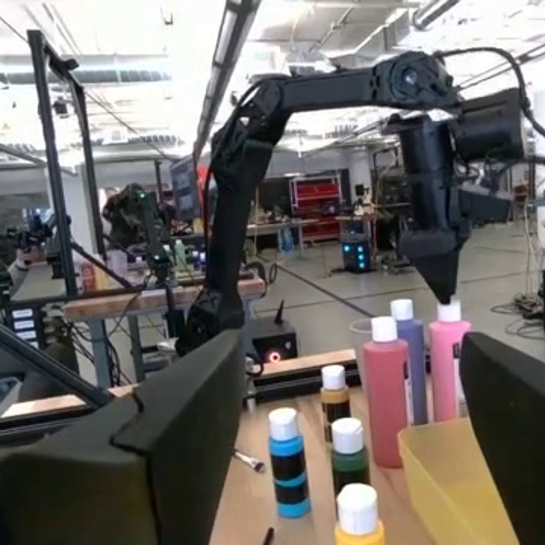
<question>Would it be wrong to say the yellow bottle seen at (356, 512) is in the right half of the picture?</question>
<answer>No</answer>
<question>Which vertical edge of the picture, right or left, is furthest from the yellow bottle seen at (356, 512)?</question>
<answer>Left</answer>
